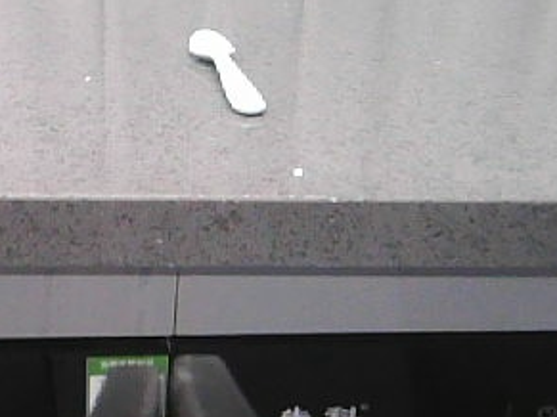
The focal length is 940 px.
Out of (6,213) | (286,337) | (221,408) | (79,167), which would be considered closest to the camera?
(221,408)

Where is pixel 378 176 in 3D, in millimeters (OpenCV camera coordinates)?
(52, -17, 510)

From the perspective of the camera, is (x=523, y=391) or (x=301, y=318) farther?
(x=523, y=391)

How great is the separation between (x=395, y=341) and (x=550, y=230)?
10.1 centimetres

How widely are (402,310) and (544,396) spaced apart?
0.357 ft

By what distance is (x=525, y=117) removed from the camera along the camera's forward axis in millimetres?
623

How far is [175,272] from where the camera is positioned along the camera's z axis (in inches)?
19.20

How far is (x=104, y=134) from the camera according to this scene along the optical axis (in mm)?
528

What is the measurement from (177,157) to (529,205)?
18.1 cm

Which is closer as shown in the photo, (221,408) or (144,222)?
(221,408)

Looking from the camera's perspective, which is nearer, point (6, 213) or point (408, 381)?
point (6, 213)

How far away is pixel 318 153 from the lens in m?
0.533

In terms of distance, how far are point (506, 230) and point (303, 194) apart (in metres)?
0.106

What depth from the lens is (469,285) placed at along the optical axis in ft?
1.740

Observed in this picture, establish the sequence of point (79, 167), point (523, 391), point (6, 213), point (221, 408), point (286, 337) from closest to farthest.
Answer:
point (221, 408), point (6, 213), point (79, 167), point (286, 337), point (523, 391)

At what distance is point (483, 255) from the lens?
0.504m

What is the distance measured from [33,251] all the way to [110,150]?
8.1cm

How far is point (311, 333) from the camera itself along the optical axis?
52.3cm

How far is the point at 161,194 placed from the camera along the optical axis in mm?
463

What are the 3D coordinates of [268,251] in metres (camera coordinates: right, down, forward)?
(-0.005, 0.022, 0.480)

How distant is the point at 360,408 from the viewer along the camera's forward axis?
0.549m

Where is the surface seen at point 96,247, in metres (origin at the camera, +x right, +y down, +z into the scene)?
(-0.089, 0.020, 0.462)

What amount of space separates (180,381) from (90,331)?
0.398m
